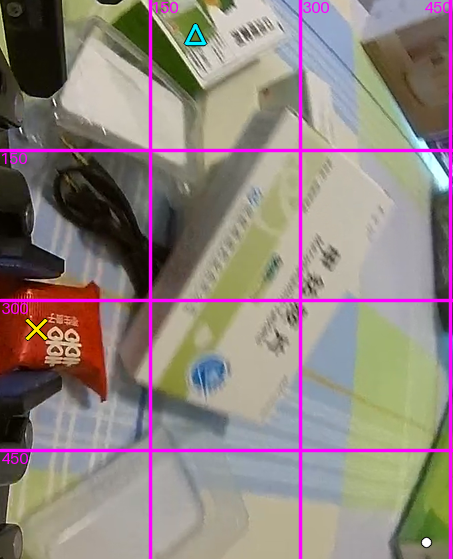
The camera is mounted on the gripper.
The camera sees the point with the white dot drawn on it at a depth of 13.2in.
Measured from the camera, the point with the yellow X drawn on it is 5.0in away.
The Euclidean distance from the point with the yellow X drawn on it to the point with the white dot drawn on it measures 14.0in.
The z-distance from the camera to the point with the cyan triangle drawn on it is 9.1in.
